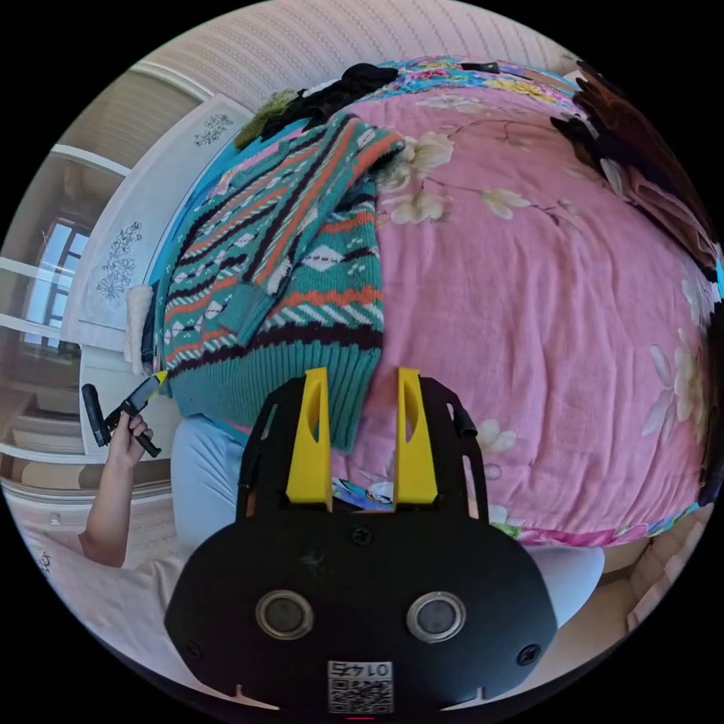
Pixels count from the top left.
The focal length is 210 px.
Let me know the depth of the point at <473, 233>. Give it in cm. approximately 14.5 cm
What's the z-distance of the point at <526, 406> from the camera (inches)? approximately 4.8 in
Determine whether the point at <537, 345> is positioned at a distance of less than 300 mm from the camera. yep
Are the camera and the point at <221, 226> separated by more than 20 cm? yep
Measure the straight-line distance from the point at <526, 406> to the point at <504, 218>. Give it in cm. approximately 16.1 cm
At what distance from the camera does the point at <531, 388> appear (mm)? approximately 122 mm
